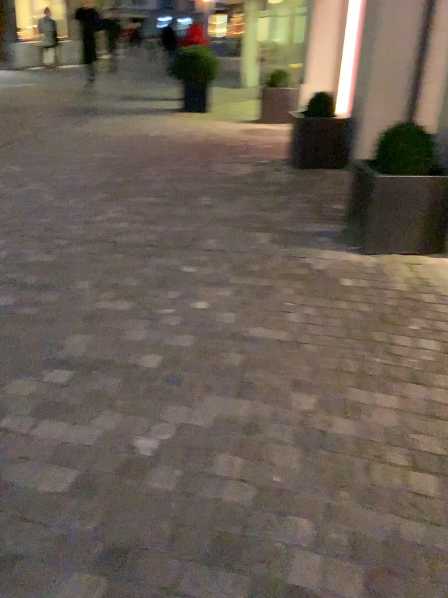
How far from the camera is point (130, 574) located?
1.43 m

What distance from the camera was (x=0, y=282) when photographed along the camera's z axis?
300 centimetres

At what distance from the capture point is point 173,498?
5.48 feet

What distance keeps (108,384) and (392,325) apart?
4.56 ft

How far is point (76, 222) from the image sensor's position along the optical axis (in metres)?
3.97

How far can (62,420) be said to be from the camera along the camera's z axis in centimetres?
197

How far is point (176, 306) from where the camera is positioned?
283cm

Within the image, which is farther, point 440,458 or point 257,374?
point 257,374

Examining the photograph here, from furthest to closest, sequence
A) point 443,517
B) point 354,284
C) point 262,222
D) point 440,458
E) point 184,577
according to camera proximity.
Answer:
point 262,222 > point 354,284 > point 440,458 > point 443,517 > point 184,577

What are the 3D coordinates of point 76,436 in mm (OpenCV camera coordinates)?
(-484, 450, 1897)

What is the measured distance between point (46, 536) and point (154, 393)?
2.33ft

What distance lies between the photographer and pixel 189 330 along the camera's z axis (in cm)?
260

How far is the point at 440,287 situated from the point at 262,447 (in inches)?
71.0

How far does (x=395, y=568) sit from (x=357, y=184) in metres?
2.62

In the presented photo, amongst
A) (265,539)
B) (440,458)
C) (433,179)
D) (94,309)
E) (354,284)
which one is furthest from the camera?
(433,179)

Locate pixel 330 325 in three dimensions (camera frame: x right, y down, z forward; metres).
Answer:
(0.50, 0.12, 2.72)

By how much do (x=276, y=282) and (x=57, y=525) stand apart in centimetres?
191

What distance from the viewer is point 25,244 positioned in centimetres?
355

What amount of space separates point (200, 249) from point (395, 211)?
1252 mm

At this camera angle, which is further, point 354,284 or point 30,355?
point 354,284

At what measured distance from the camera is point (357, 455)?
6.23ft

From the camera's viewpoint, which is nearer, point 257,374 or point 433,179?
point 257,374

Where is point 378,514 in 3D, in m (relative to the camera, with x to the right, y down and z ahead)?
(0.45, 0.62, 1.67)
